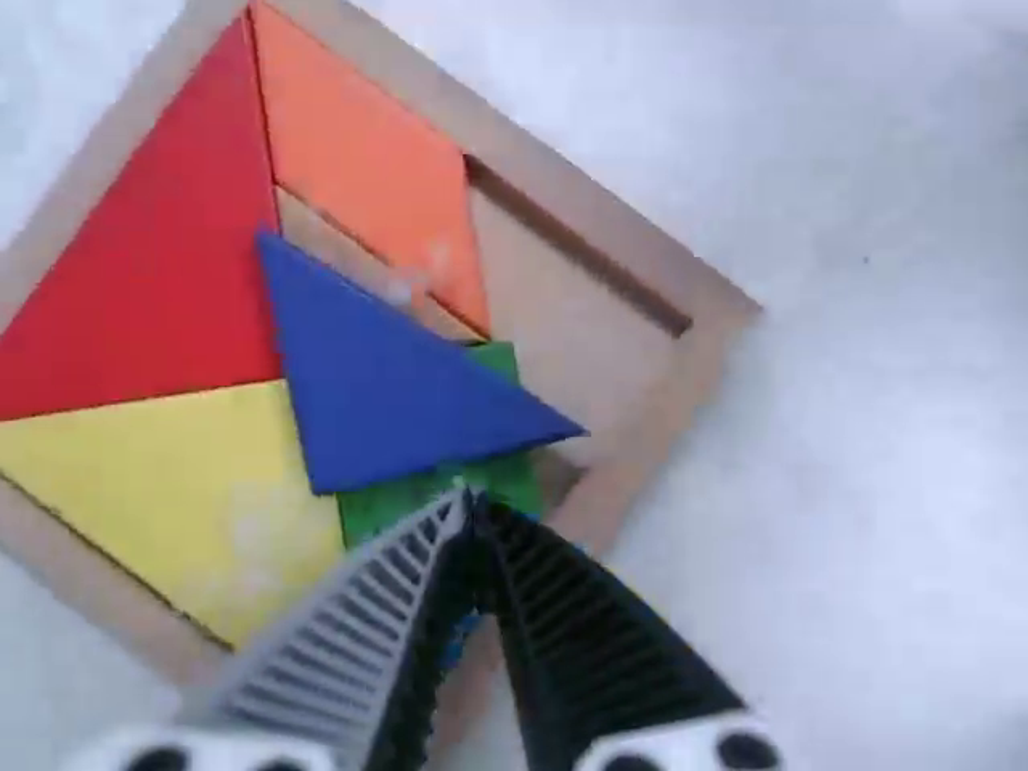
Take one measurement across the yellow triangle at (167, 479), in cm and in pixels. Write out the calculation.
Actual size ≈ 3.9 cm
Edge pixels: (155, 399), (189, 621)
Size in pixels = √((189 - 155)² + (621 - 399)²) = 225 px
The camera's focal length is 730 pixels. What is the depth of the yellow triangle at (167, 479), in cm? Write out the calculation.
Depth = focal length × actual size / size in pixels = 730 × 3.9 / 225 = 12.7 cm
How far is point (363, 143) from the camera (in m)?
0.13
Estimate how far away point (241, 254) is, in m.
0.13
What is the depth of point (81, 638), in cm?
13.4
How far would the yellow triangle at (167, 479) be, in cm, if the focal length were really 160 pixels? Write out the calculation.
Depth = focal length × actual size / size in pixels = 160 × 3.9 / 225 = 2.8 cm
